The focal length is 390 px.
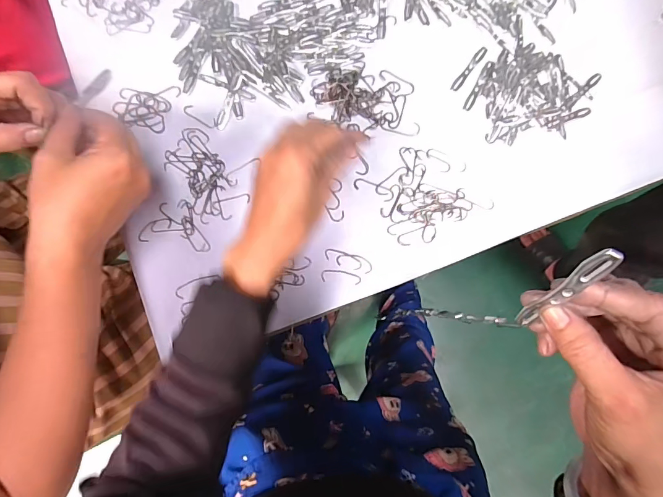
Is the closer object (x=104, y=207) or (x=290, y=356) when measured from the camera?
(x=104, y=207)

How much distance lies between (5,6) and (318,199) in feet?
2.050

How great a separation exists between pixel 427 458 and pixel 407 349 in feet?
0.911

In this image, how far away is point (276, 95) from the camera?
448 mm

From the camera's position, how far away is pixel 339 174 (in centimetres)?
43.7

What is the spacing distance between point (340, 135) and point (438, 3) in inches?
11.28

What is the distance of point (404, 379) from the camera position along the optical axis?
64.1 cm

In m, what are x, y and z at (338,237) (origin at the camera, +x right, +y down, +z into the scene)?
(0.008, -0.012, 0.426)

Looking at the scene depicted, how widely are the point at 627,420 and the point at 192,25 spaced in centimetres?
53.4

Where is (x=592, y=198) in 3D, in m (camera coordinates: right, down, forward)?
(0.283, -0.054, 0.426)

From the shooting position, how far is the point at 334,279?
0.416 m

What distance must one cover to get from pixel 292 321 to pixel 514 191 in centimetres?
27.9

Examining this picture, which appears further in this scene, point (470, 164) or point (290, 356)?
point (290, 356)

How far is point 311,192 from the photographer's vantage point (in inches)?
11.61

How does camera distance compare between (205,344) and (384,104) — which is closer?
(205,344)

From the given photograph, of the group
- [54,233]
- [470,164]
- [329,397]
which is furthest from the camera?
[329,397]

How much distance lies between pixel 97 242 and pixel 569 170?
469 millimetres

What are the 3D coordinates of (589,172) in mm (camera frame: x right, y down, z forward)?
(285, -84, 433)

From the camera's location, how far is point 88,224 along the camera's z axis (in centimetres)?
28.2

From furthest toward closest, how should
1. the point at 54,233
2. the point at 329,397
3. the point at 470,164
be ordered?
the point at 329,397 > the point at 470,164 > the point at 54,233

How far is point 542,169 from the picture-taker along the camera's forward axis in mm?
437

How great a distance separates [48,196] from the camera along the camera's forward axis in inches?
10.74

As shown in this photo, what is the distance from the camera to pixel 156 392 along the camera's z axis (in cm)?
28.6
